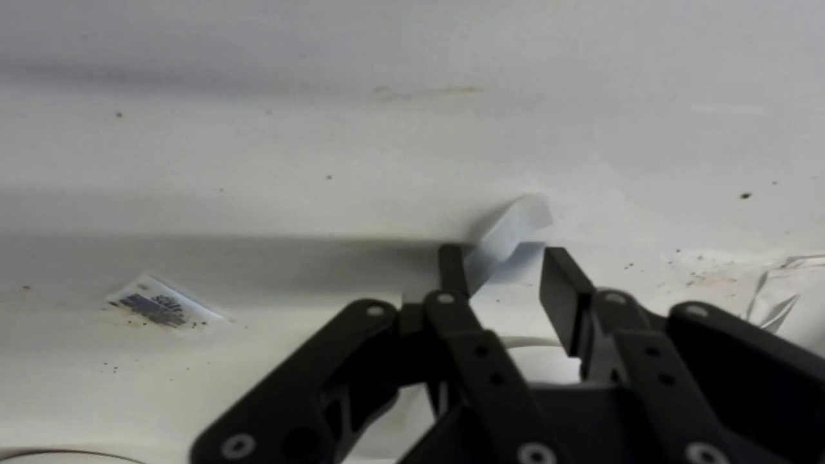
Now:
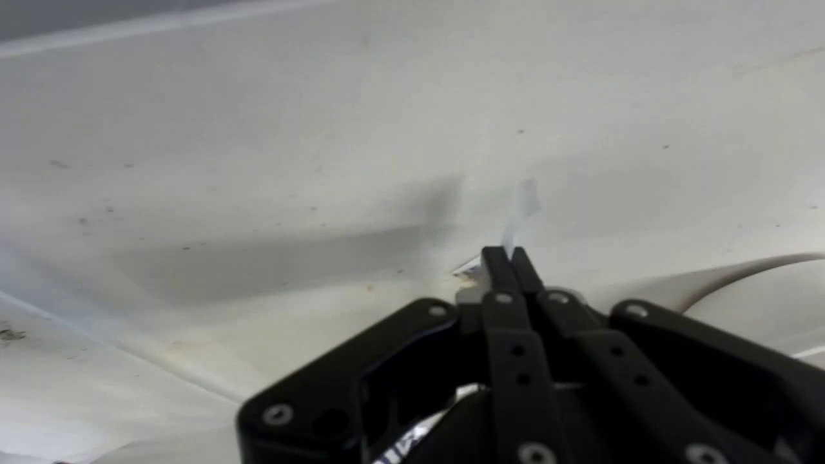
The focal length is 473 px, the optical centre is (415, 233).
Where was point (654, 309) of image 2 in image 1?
on the gripper
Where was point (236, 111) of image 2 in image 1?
out of view
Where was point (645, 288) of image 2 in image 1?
hidden
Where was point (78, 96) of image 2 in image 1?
out of view
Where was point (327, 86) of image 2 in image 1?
out of view
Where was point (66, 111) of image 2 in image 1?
out of view
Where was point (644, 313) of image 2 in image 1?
on the gripper
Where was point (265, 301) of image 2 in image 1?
out of view
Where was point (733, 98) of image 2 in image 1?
[384, 126]
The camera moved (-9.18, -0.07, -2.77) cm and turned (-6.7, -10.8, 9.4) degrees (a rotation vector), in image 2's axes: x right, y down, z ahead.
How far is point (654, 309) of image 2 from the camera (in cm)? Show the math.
Same point in image 1: it moves with the camera, so can't triangulate
Estimated depth ~ 12.1 cm
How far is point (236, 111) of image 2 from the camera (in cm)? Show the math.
Same point in image 1: out of view, so can't triangulate
Estimated depth ~ 13.7 cm
